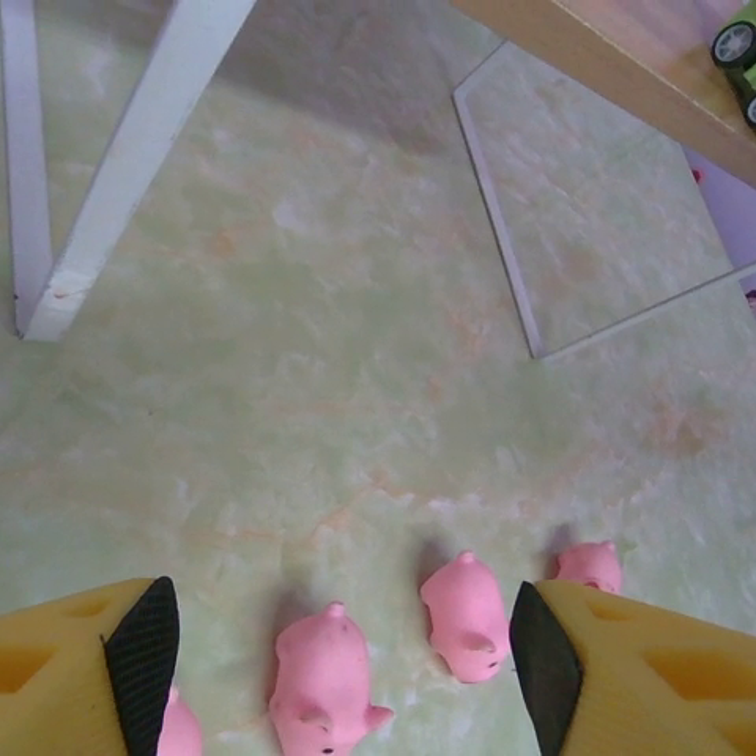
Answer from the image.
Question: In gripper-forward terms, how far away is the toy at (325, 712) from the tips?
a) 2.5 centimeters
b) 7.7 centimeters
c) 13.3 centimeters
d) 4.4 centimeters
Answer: d

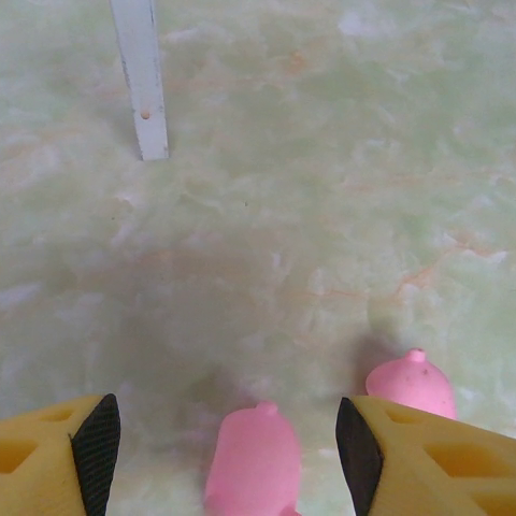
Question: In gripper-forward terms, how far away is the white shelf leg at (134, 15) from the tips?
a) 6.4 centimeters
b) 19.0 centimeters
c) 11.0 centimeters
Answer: a

